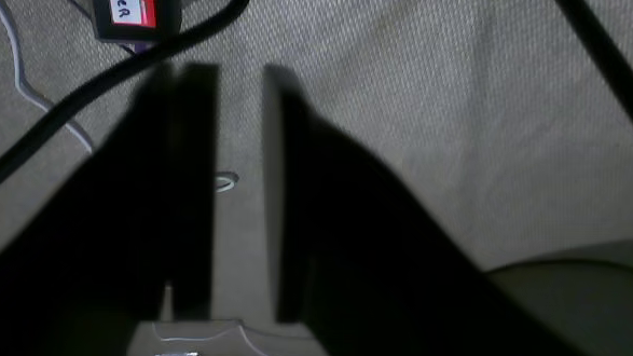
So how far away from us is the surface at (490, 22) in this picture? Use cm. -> Around 49.1 cm.
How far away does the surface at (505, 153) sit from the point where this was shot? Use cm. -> Around 60.4 cm.
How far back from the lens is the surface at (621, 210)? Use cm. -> Around 68.1 cm.
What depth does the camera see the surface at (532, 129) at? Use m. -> Around 0.583 m.
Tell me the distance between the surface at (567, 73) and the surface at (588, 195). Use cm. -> Around 17.3 cm.
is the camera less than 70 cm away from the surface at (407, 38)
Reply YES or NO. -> YES.
